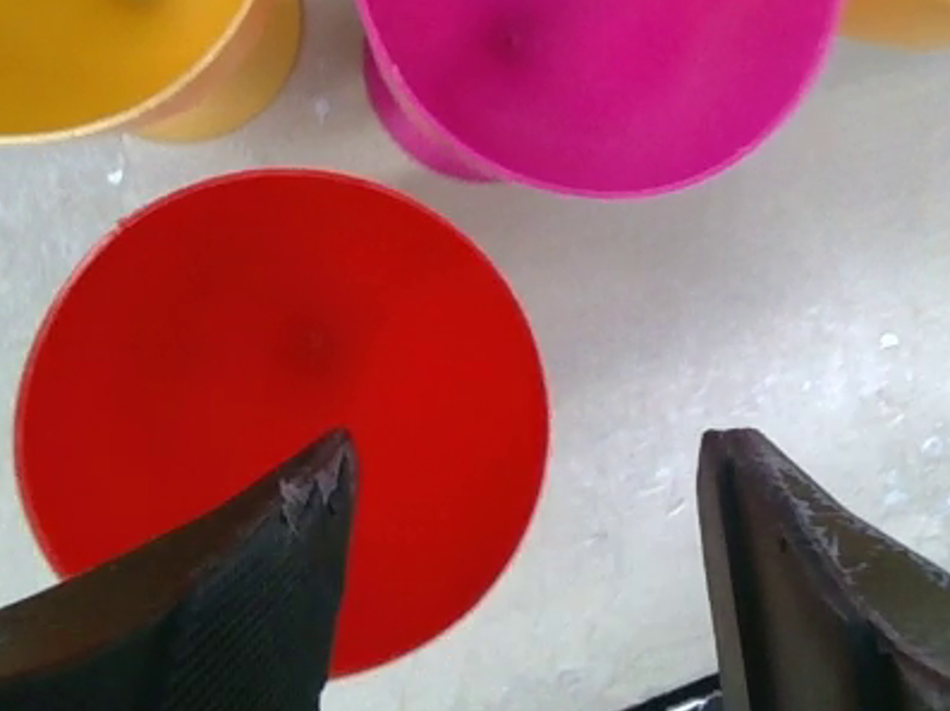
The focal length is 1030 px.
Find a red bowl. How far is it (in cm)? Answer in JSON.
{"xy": [183, 374], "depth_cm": 20.1}
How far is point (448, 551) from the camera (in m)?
0.180
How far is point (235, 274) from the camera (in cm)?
19.5
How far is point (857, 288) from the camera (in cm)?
36.7
